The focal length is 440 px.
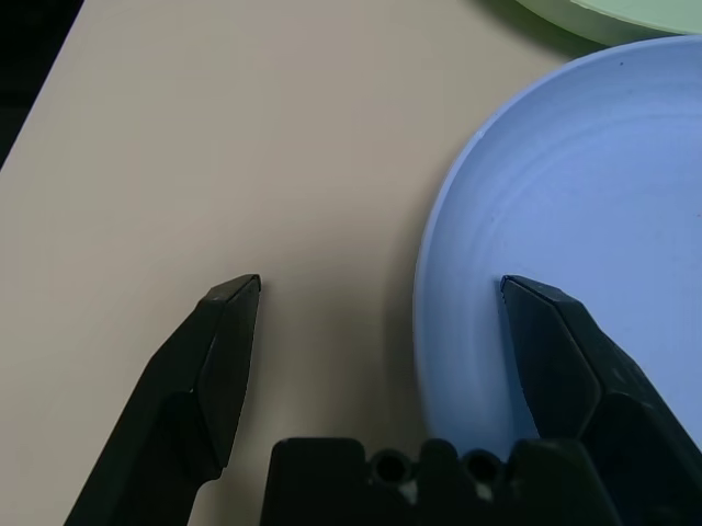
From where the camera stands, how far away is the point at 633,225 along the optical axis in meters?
0.141

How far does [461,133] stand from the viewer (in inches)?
6.30

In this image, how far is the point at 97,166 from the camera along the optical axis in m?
0.164

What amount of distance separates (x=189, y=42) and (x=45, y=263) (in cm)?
10.9

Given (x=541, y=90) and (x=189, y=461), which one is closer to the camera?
(x=189, y=461)

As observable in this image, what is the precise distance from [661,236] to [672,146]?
0.033 metres

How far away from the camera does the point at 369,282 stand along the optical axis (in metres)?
0.140

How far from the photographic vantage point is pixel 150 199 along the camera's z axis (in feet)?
0.516

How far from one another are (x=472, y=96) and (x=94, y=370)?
0.536 ft

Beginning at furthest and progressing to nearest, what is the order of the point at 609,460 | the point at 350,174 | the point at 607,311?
the point at 350,174 → the point at 607,311 → the point at 609,460

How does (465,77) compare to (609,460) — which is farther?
(465,77)

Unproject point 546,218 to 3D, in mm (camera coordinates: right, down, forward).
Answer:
(64, -15, 141)

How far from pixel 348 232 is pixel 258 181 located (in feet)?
0.129

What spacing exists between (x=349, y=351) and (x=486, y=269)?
1.90 inches

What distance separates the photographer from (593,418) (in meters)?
0.079

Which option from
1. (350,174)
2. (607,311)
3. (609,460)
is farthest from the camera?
(350,174)

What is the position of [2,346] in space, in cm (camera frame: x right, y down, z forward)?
(-11.3, 2.6, 13.9)

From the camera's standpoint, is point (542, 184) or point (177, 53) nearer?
point (542, 184)

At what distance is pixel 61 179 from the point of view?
162 millimetres

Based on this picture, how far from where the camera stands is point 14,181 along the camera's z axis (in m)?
0.163

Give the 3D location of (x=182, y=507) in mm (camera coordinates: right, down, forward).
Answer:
(-30, 44, 77)

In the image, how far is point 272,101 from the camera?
17.1 centimetres

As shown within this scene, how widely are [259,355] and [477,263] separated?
7.2 cm
